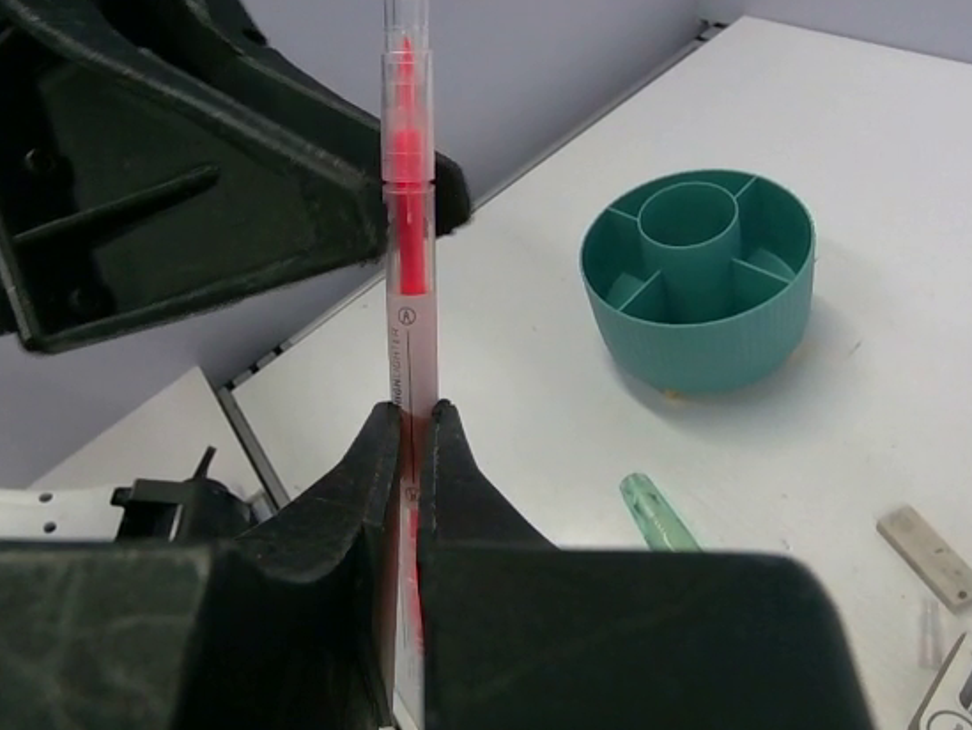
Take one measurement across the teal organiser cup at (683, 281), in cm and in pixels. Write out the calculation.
Real size ≈ 14.6 cm
Edge pixels: (585, 281), (811, 281)
Size in the image = 811 − 585 = 226 px
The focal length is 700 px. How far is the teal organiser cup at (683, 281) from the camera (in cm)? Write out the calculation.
Depth = focal length × real size ÷ size in the image = 700 × 14.6 ÷ 226 = 45.2 cm
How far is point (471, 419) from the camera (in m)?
0.55
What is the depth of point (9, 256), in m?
0.14
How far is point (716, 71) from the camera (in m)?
0.73
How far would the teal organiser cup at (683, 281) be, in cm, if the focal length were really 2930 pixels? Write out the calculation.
Depth = focal length × real size ÷ size in the image = 2930 × 14.6 ÷ 226 = 189.3 cm
